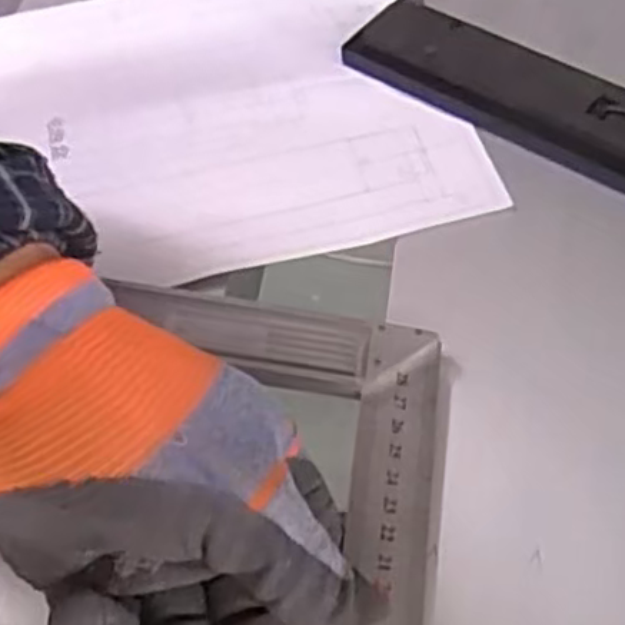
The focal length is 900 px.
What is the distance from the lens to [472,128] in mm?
409

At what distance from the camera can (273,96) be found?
439mm

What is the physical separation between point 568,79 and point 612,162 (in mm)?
46

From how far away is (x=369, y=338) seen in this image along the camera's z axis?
1.093 feet

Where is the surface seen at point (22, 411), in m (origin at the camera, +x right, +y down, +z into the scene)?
(-0.076, 0.026, 0.245)

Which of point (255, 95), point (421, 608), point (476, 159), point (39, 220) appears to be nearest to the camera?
point (39, 220)

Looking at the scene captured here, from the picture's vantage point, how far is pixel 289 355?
0.331m

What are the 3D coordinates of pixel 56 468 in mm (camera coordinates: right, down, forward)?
(-65, 40, 239)

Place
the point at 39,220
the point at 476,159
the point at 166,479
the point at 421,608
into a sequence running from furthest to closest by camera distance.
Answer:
the point at 476,159
the point at 421,608
the point at 39,220
the point at 166,479

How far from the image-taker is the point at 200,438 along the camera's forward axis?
24.3 centimetres

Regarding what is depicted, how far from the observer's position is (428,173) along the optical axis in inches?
15.73

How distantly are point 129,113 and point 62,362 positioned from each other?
22.3 cm

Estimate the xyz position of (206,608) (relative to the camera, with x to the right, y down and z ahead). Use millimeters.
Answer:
(-32, 91, 281)

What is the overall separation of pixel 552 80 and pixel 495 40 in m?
0.036

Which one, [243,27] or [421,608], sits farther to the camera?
[243,27]

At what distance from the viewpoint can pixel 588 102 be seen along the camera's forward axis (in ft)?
1.274

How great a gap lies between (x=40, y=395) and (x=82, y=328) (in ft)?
0.068

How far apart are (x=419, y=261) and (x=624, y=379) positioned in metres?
0.098

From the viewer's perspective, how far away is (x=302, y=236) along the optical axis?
1.261 ft

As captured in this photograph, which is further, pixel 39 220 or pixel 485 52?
pixel 485 52

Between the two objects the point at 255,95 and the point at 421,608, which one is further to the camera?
the point at 255,95

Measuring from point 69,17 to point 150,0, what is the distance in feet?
0.141

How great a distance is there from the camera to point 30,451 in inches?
9.60
